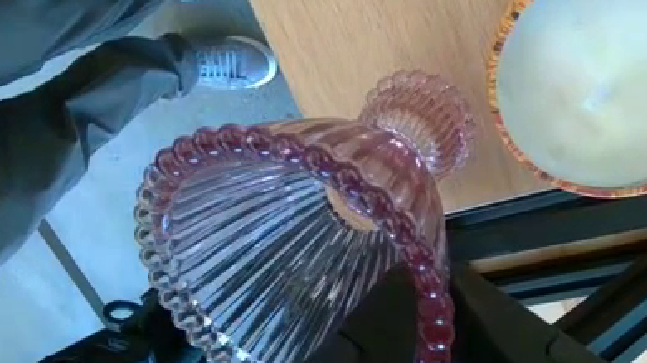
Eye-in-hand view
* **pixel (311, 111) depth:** 19.5 cm.
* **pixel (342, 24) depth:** 17.7 cm.
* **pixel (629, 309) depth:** 18.4 cm.
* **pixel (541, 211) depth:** 16.4 cm.
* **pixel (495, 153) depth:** 17.2 cm.
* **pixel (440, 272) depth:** 8.9 cm.
